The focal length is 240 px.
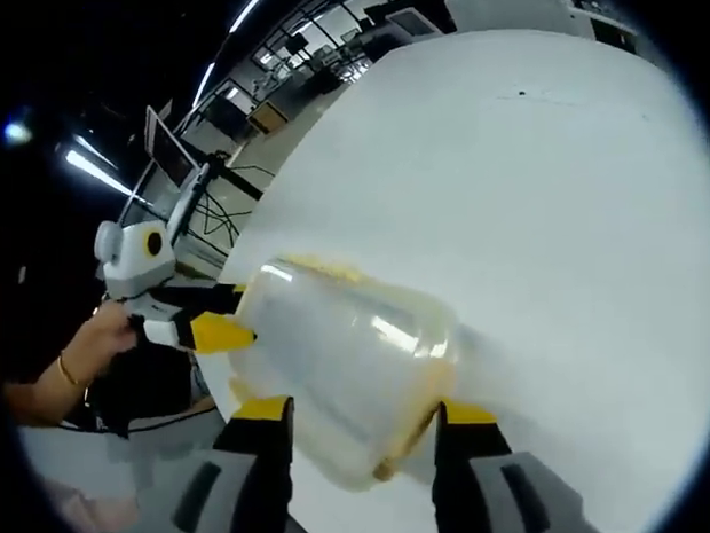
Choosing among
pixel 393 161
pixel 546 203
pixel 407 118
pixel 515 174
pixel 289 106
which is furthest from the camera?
pixel 289 106

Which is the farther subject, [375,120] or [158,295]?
[375,120]

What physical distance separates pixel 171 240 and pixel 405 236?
515mm

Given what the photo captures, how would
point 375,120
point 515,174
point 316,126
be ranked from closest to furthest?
1. point 515,174
2. point 375,120
3. point 316,126

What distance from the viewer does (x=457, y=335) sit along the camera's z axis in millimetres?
157

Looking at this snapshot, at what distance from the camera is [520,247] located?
0.15 m

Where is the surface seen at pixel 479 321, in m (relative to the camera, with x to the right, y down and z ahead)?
(0.088, 0.038, 0.152)

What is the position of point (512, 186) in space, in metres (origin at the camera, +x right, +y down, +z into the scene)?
(0.143, -0.077, 0.178)

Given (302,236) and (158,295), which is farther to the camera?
(302,236)

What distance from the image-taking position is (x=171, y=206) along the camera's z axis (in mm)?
4139

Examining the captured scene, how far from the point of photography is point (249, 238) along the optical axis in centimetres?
45.2

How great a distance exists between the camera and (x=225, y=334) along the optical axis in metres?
0.15

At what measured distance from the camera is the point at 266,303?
0.20 metres

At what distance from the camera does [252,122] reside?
3.88 m

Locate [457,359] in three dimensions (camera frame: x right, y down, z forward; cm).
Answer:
(7.2, 6.4, 14.9)

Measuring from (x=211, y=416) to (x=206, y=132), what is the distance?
20.147 feet

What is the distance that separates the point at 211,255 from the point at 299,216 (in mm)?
1603

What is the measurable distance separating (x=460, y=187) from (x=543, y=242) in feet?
0.32

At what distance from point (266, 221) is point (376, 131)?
0.849 ft

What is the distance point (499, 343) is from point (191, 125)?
6412 millimetres

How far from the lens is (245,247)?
44.2 cm

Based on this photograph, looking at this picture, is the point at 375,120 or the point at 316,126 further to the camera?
the point at 316,126

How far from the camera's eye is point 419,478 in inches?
4.63
